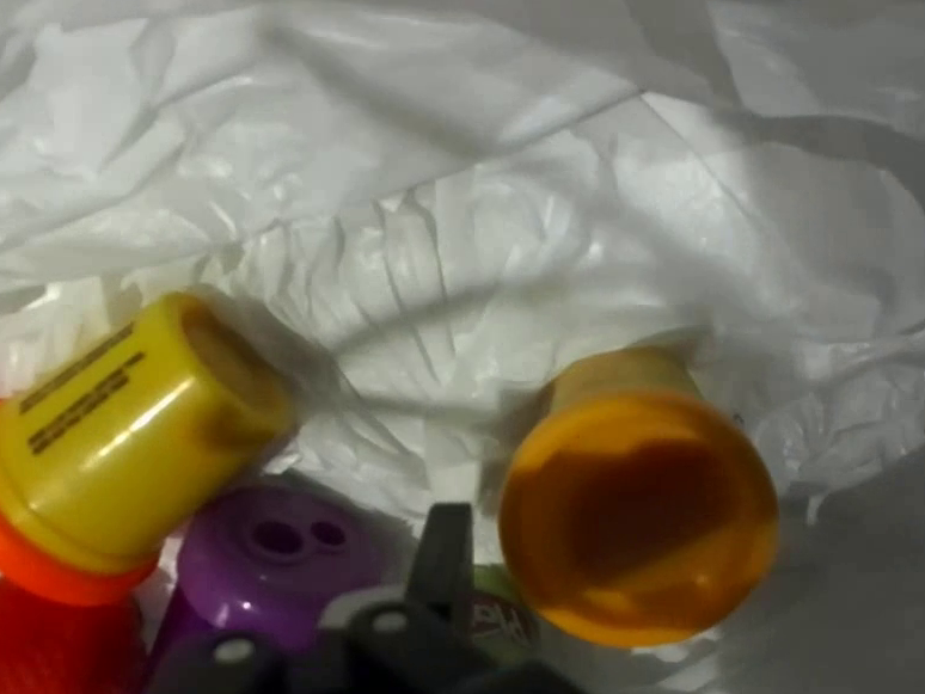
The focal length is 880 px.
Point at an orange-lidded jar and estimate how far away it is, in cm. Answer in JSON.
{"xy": [637, 517], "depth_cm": 16.1}
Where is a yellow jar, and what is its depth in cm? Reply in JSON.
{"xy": [123, 434], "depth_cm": 17.1}
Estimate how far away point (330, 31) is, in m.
0.149
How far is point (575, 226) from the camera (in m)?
0.186
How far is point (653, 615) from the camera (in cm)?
16.6
